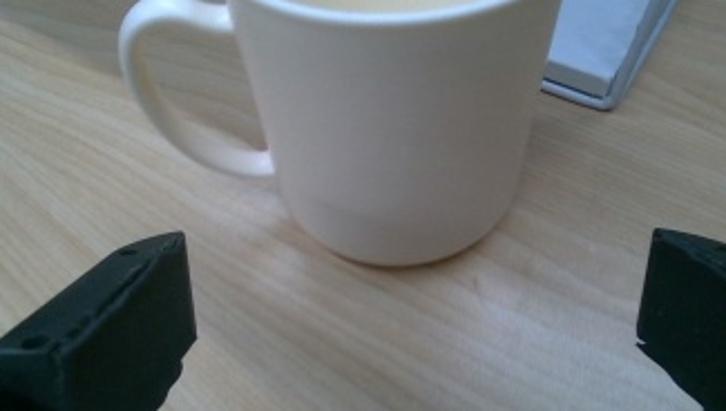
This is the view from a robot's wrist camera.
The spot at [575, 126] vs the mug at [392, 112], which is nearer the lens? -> The mug at [392, 112].
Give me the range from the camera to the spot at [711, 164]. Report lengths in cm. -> About 17.6 centimetres.
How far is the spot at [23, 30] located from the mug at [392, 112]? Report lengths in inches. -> About 9.9 inches.
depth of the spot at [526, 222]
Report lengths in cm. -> About 16.6 centimetres.
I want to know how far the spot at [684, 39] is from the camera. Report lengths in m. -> About 0.220 metres.
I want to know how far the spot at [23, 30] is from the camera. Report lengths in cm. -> About 25.9 centimetres.
